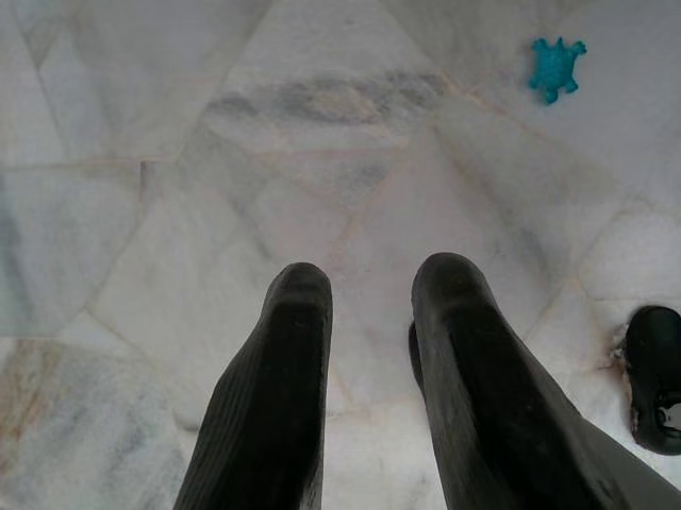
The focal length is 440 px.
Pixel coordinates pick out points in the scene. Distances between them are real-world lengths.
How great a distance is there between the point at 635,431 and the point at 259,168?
664 mm

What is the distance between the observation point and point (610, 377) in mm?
600

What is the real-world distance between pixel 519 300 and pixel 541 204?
14.1 centimetres

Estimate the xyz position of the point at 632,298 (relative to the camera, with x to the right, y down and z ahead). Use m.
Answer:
(0.398, 0.057, 0.599)

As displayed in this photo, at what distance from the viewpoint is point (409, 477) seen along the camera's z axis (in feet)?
2.100

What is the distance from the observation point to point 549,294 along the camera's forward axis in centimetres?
61.5

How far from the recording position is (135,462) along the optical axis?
71.8 cm

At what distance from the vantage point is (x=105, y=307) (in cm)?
73.5

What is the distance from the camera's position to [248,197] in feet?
2.272

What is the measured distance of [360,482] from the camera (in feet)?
2.139

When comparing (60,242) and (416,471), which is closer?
(416,471)

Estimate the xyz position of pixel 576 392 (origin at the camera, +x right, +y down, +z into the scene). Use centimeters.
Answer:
(32.4, 19.0, 60.6)

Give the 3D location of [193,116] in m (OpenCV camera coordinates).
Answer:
(-0.253, -0.234, 0.714)

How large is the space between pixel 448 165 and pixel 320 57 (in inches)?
10.38

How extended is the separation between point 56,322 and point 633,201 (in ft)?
3.076

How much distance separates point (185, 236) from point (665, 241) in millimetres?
713

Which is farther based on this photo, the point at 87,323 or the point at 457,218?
the point at 87,323

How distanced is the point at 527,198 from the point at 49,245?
2.621 feet

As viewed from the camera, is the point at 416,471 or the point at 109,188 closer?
the point at 416,471

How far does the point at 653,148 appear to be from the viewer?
1.959 feet

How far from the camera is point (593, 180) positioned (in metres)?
0.608
